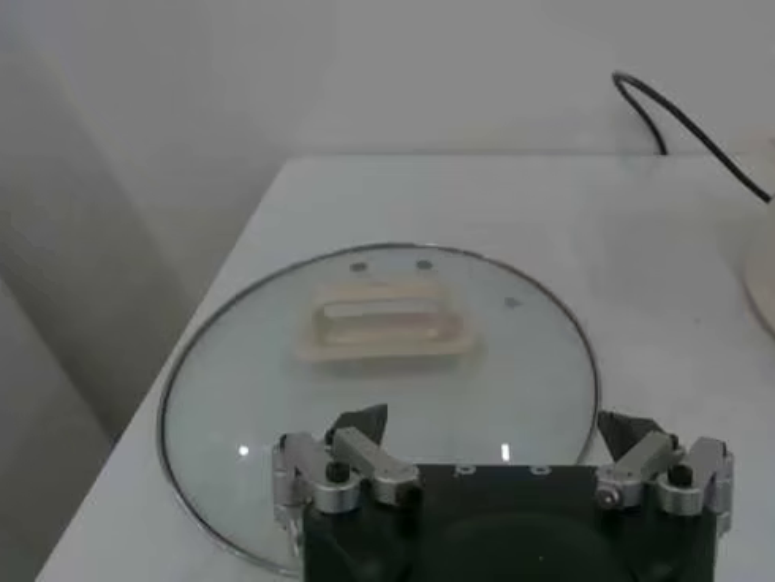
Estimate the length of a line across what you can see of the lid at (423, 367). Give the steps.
Physical size: about 28.3 cm
Opposite edges: (163, 468), (569, 311)
Size in the image = sqrt((569 - 163)^2 + (468 - 311)^2) = 435 px
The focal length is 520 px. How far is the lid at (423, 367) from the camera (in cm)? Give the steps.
Distance = focal length * physical size / size in the image = 520 * 28.3 / 435 = 33.8 cm
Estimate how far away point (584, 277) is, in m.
0.441
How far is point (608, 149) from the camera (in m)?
0.625
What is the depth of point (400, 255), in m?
0.446
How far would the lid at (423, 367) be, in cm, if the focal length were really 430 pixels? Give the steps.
Distance = focal length * physical size / size in the image = 430 * 28.3 / 435 = 28.0 cm
